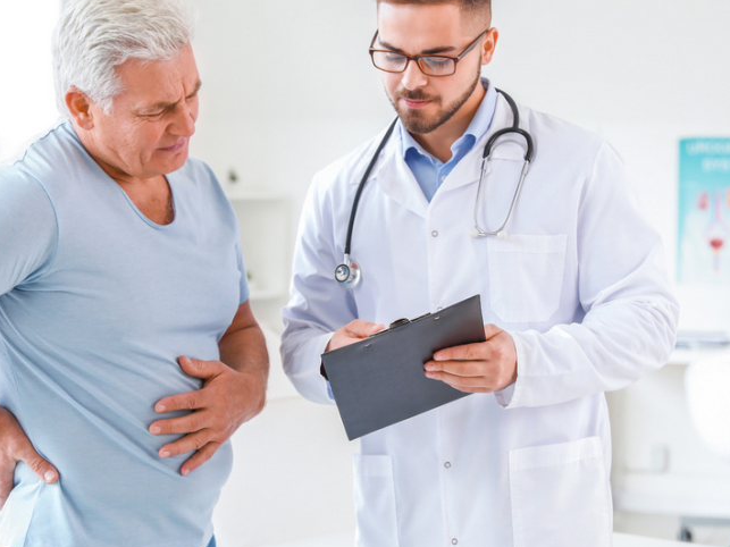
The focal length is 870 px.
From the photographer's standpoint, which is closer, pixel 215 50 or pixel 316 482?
pixel 316 482

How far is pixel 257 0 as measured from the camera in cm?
404

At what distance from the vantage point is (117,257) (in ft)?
3.80

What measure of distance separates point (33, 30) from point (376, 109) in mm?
1619

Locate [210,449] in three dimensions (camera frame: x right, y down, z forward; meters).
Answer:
(-0.23, 0.26, 1.29)

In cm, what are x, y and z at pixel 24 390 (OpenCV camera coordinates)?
(-45, 16, 115)

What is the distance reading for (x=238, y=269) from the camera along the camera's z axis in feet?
4.68

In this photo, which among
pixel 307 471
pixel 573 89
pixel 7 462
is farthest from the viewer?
pixel 573 89

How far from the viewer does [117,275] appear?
1.16m

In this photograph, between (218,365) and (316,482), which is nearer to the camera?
(218,365)

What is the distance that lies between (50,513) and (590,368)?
0.79 meters

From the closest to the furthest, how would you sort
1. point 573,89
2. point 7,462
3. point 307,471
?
point 7,462 → point 307,471 → point 573,89

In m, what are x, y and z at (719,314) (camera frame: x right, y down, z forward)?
(1.66, 0.19, 4.08)

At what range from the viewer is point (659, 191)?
4.12 metres

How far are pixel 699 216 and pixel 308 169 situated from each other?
1.91m

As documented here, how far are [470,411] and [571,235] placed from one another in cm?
33

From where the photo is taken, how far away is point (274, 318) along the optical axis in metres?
4.52

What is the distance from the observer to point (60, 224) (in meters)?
1.11

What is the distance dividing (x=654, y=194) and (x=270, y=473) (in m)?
2.51

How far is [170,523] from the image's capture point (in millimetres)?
1233

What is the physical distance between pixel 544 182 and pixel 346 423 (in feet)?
1.70

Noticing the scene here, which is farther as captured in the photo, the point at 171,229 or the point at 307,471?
the point at 307,471

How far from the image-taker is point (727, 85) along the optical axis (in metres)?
3.96
